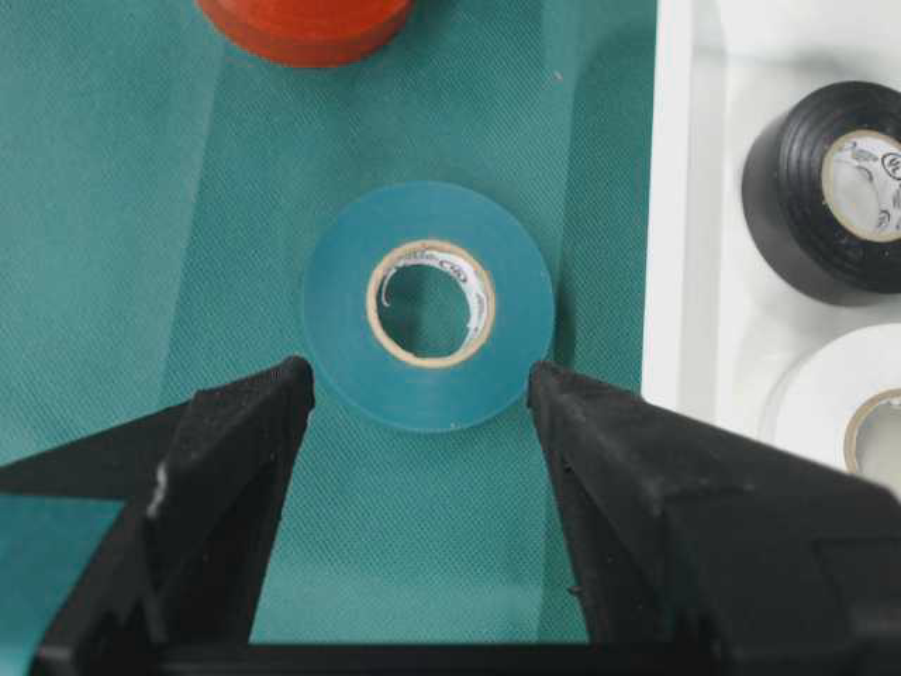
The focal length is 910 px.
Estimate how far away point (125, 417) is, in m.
0.253
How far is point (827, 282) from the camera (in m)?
0.283
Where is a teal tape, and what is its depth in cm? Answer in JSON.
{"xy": [408, 395], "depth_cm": 25.1}
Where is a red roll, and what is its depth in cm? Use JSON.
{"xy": [307, 34], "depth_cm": 25.0}
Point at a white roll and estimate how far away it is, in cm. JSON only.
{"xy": [824, 400], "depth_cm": 26.4}
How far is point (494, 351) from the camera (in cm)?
25.8
